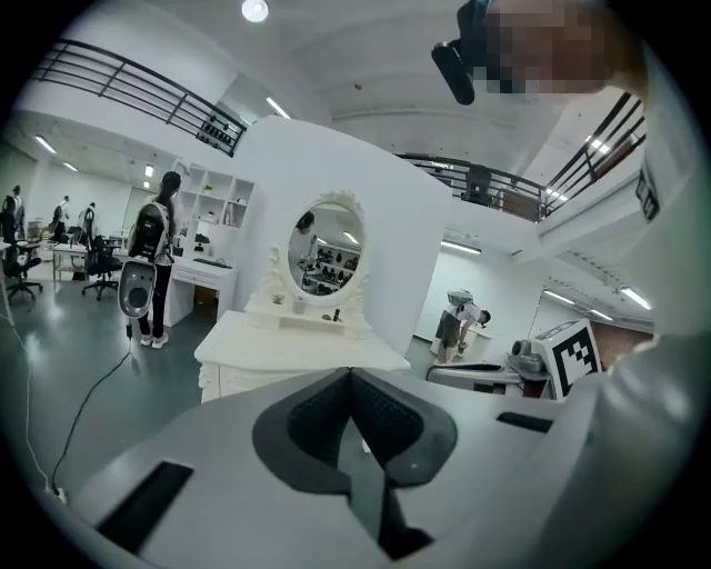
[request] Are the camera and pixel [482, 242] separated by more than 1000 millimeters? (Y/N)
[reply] Y.
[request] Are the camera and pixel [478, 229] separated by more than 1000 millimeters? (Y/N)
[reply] Y.
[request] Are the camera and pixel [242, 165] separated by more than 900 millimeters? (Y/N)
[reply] Y.
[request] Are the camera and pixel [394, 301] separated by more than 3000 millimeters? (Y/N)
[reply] N.
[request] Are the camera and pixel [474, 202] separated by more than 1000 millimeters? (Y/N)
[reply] Y.
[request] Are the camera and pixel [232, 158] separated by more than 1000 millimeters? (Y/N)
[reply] Y.
